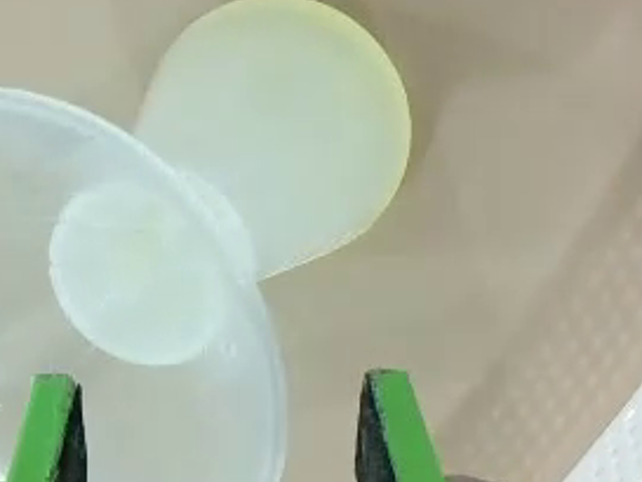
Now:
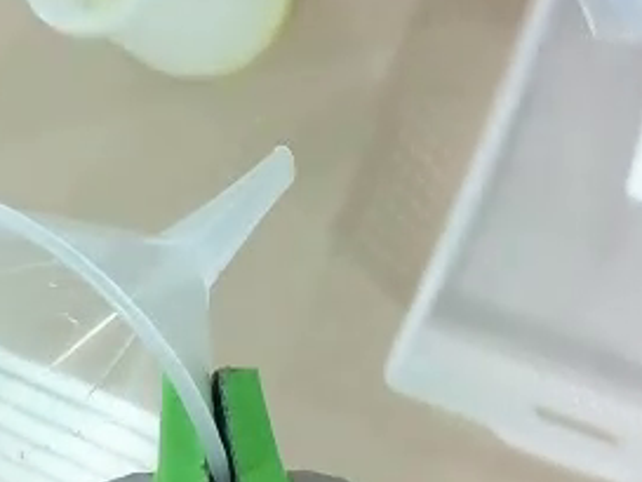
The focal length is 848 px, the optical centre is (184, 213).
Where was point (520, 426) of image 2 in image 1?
out of view
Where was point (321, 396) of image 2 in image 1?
out of view
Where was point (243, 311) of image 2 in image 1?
out of view
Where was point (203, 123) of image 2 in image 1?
[294, 293]
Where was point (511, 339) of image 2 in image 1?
out of view
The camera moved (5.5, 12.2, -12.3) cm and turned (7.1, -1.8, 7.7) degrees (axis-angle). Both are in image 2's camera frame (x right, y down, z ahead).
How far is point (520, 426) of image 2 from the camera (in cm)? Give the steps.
Same point in image 1: out of view, so can't triangulate
Depth by eye ≈ 39.0 cm
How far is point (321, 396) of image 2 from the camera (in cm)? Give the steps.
Same point in image 1: out of view, so can't triangulate
Depth by eye ≈ 49.2 cm
